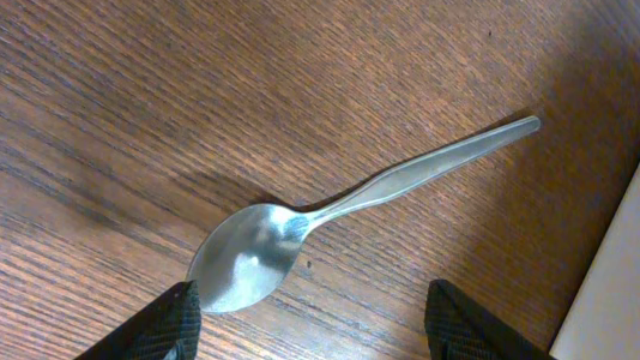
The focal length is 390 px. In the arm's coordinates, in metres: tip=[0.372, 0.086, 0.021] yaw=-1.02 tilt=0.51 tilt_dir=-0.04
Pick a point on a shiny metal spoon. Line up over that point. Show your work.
Shiny metal spoon: pixel (246, 257)
Spot straight below the gripper: (282, 264)
Error right in the image ~ -0.012 m
Error up in the image ~ 0.004 m
Image right, in the arm's axes = (cos(yaw), sin(yaw)) = (cos(-1.02), sin(-1.02)) = (0.523, -0.852)
Image up, in the arm's axes = (-sin(yaw), cos(yaw)) = (0.852, 0.523)
Move = error right * image right + error up * image up = -0.012 * (0.523, -0.852) + 0.004 * (0.852, 0.523) = (-0.003, 0.012) m
New position = tip + move = (0.372, 0.086) + (-0.003, 0.012) = (0.369, 0.098) m
Length of the move = sqrt((-0.003)**2 + 0.012**2) = 0.012 m
Lined up already (within 0.02 m)? 0.012 < 0.02, so yes
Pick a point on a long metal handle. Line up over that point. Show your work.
Long metal handle: pixel (405, 177)
Spot straight below the gripper: (282, 264)
Error right in the image ~ 0.044 m
Error up in the image ~ 0.028 m
Image right, in the arm's axes = (cos(yaw), sin(yaw)) = (cos(-1.02), sin(-1.02)) = (0.523, -0.852)
Image up, in the arm's axes = (-sin(yaw), cos(yaw)) = (0.852, 0.523)
Move = error right * image right + error up * image up = 0.044 * (0.523, -0.852) + 0.028 * (0.852, 0.523) = (0.047, -0.023) m
New position = tip + move = (0.372, 0.086) + (0.047, -0.023) = (0.419, 0.063) m
Length of the move = sqrt(0.047**2 + (-0.023)**2) = 0.052 m
Lined up already (within 0.02 m)? 0.052 >= 0.02, so no
